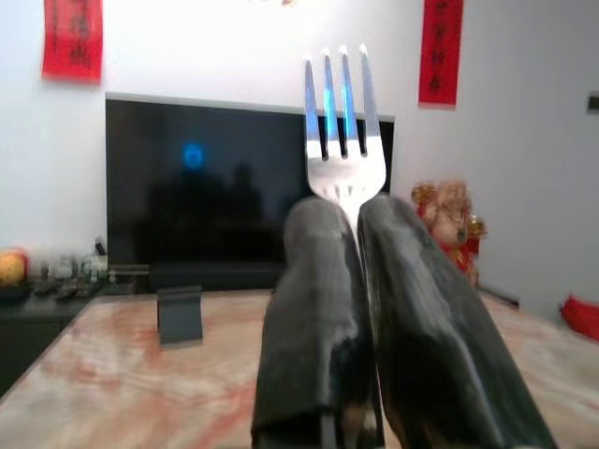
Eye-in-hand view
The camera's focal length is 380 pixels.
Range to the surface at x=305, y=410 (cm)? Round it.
6 centimetres
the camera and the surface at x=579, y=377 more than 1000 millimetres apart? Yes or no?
No
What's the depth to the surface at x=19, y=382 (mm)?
462 millimetres
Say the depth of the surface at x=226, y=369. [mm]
496 millimetres
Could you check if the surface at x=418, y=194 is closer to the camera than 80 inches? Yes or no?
Yes
